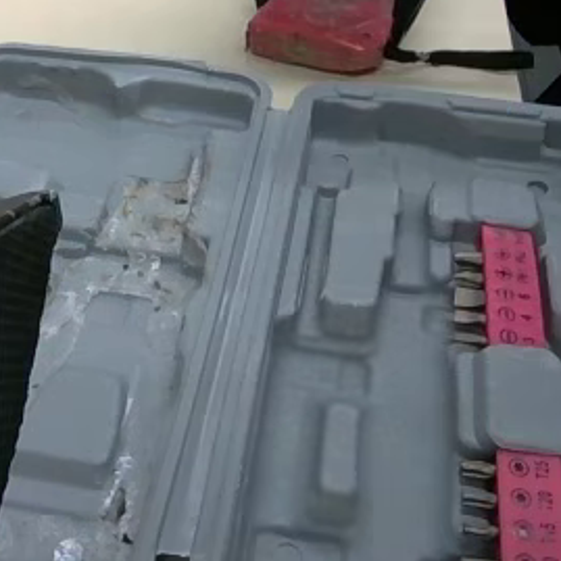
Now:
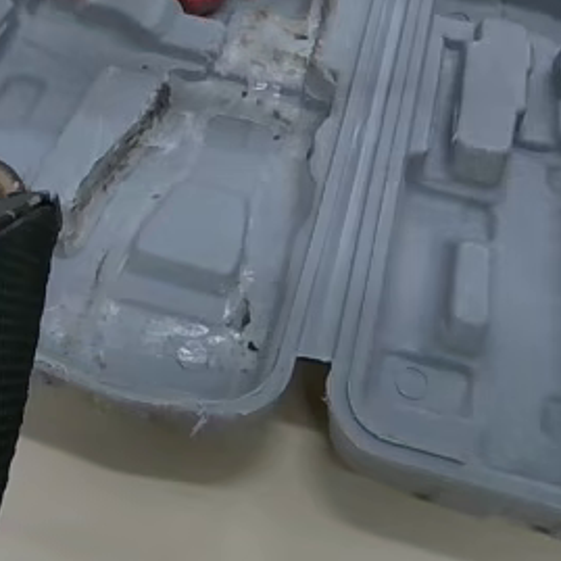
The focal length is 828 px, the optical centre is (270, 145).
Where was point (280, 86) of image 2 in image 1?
[159, 255]
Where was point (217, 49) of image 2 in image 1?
[97, 225]
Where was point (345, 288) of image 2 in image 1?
[211, 470]
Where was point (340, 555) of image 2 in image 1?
out of view
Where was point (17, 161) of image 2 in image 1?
out of view
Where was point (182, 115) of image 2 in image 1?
[64, 296]
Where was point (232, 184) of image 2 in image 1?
[110, 365]
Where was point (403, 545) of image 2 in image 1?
out of view
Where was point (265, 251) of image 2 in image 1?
[140, 434]
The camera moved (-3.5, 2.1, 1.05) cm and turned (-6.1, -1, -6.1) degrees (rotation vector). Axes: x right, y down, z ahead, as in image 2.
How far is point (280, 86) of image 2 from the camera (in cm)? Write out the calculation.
In image 1: (159, 255)
Lens distortion: small
With the camera's turn undone = (159, 255) rotated by (6.1, 1, 6.1) degrees = (168, 155)
Shift in x = 168 - 280 = -112 px
Pixels from centre = 168 - 270 = -102 px
Depth = (focal length * move right - pixels from centre * move ahead) / shift = (828 * (-3.5) - (-102) * 1.05) / (-112) = (-2898 - (-107.1)) / (-112) = -2790.9 / (-112) = 24.9 cm
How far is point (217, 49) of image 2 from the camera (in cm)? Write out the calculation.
In image 1: (97, 225)
Lens distortion: small
With the camera's turn undone = (97, 225) rotated by (6.1, 1, 6.1) degrees = (110, 119)
Shift in x = 110 - 217 = -107 px
Pixels from centre = 110 - 270 = -160 px
Depth = (focal length * move right - pixels from centre * move ahead) / shift = (828 * (-3.5) - (-160) * 1.05) / (-107) = (-2898 - (-168)) / (-107) = -2730 / (-107) = 25.5 cm
